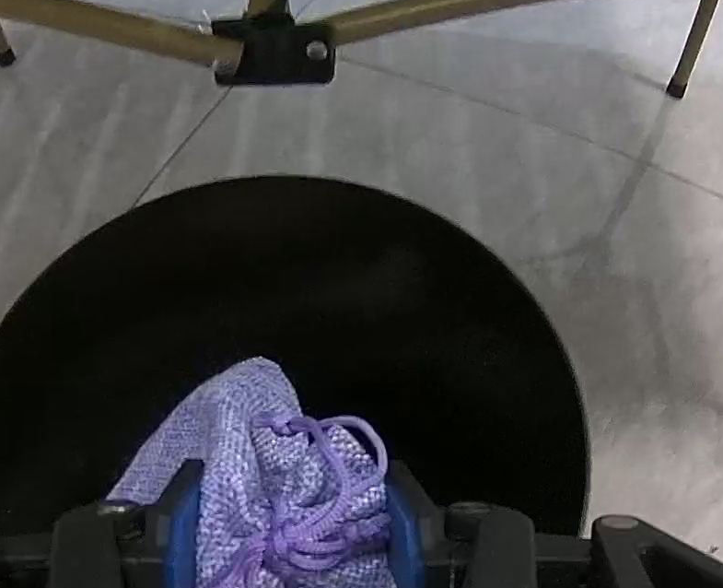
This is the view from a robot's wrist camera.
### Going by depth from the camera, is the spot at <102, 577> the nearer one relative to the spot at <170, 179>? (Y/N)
Y.

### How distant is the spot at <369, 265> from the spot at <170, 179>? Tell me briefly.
That's roughly 39.9 centimetres.

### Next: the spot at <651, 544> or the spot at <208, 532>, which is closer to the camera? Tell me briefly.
The spot at <651, 544>.

